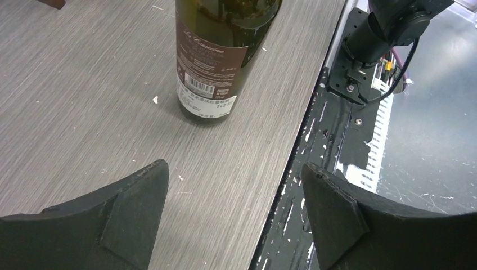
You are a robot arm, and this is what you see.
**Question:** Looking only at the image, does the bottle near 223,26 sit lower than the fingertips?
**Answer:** no

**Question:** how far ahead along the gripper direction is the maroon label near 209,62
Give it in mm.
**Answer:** 84 mm

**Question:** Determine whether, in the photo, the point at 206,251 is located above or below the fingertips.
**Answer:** below

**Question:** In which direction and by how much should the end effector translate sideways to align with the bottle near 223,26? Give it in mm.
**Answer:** left: 8 mm

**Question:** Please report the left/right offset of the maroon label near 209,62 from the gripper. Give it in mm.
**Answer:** left: 20 mm

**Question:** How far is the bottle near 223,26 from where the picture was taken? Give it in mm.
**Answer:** 158 mm

